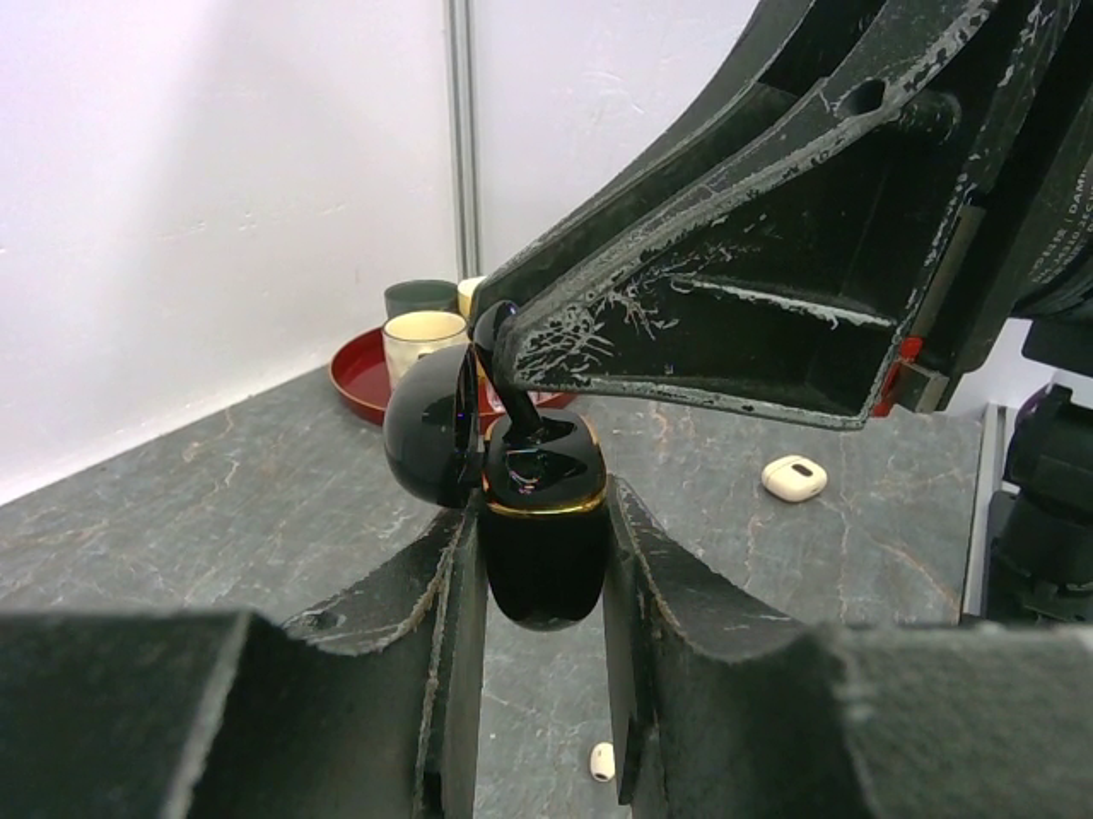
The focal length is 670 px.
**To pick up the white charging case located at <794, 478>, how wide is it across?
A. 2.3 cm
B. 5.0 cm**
B. 5.0 cm

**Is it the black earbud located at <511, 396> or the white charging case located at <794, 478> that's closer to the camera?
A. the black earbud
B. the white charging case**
A. the black earbud

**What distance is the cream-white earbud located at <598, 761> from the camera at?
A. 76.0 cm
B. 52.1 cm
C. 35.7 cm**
C. 35.7 cm

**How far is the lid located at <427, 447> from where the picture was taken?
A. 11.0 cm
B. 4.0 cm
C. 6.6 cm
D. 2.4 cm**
A. 11.0 cm

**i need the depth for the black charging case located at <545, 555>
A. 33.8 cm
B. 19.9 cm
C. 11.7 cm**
C. 11.7 cm

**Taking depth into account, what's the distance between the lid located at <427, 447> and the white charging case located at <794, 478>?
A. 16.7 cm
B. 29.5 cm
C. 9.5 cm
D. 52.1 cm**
D. 52.1 cm

